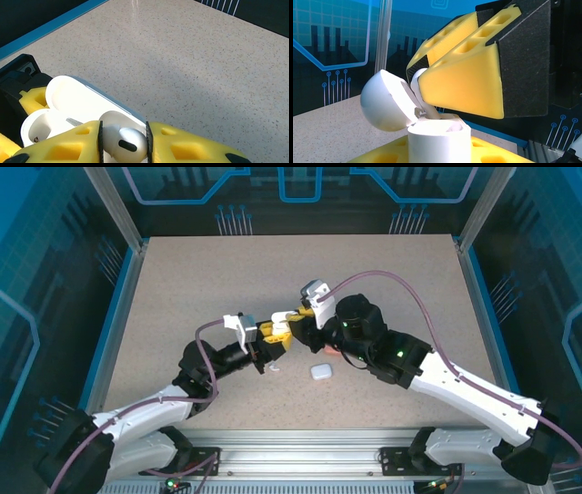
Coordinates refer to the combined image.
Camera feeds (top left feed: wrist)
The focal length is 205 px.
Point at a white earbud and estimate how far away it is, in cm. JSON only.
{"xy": [123, 143], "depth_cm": 8.4}
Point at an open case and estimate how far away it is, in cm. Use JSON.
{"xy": [77, 104], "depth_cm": 10.2}
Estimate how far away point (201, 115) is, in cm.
41.6
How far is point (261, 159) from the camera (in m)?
0.350
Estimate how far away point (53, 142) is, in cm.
7.0
